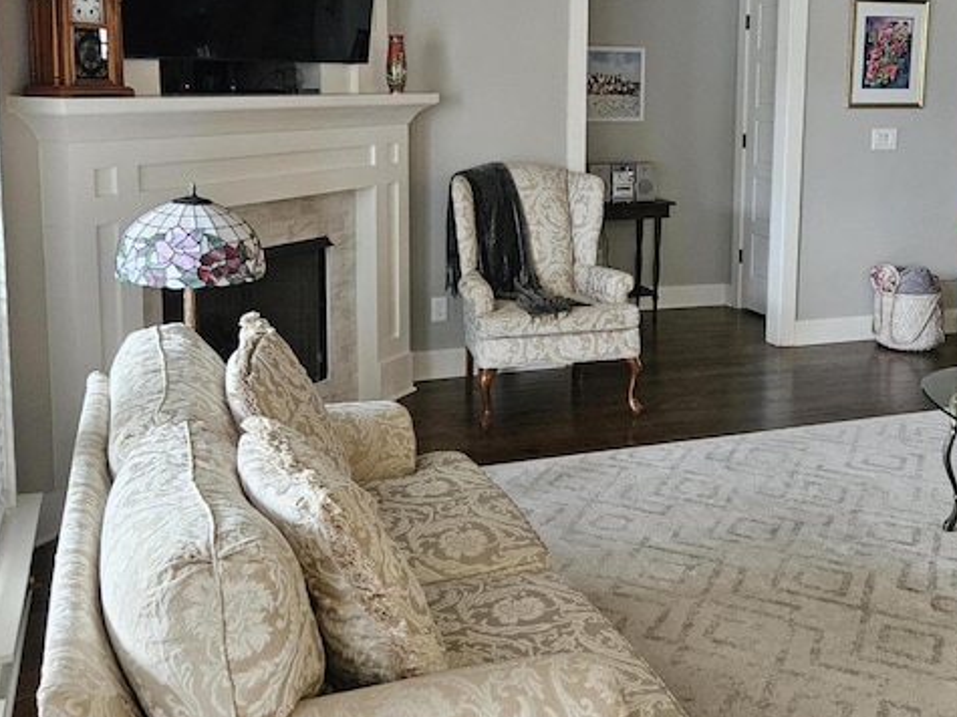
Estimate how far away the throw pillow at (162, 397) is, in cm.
230.1
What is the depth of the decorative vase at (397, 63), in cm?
512.1
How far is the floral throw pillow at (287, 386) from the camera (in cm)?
246.5
